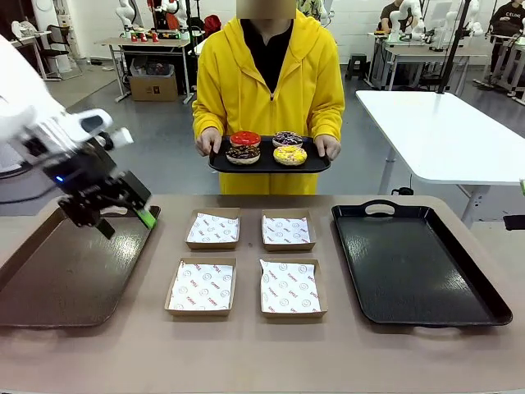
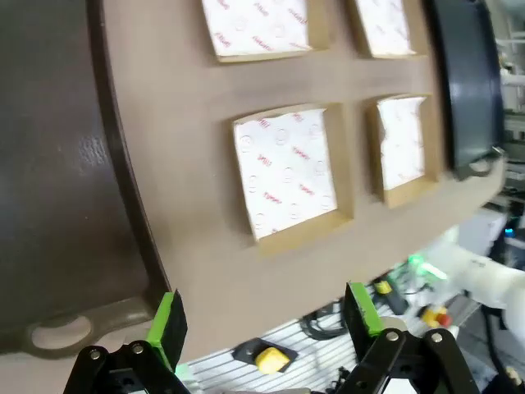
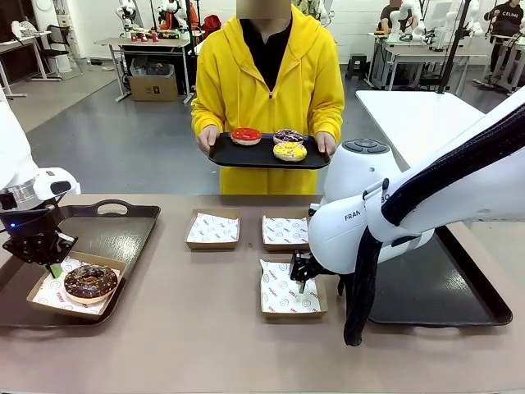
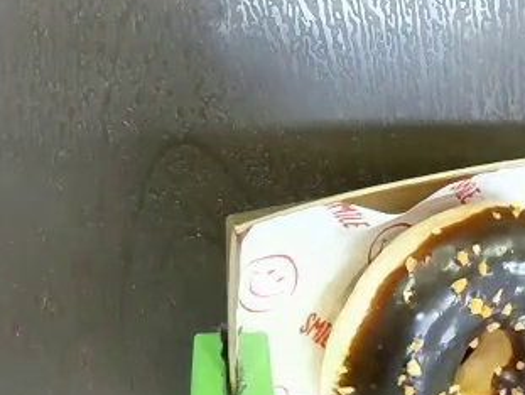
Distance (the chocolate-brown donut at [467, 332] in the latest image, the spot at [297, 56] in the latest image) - 9.3 cm.
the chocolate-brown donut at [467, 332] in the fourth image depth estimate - 15.9 cm.
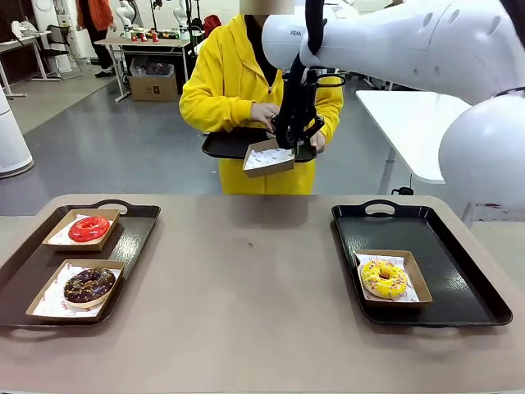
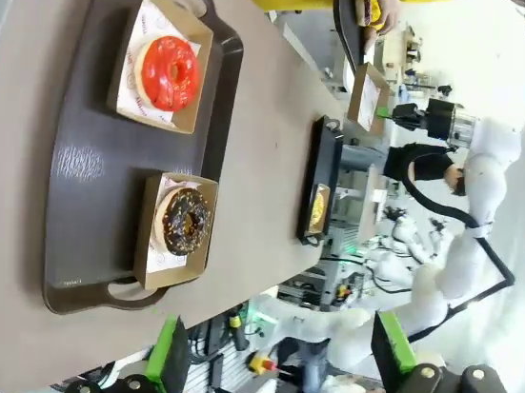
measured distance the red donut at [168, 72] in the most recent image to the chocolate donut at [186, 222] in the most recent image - 19.7 cm.
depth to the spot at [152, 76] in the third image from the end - 17.7 cm.
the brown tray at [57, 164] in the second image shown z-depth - 22.8 cm.
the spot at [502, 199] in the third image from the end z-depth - 17.5 cm.
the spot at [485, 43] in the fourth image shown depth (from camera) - 17.9 cm.
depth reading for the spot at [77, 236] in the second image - 24.9 cm.
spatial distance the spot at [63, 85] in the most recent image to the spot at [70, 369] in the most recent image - 31.5 cm.
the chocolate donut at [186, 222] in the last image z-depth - 45.5 cm.
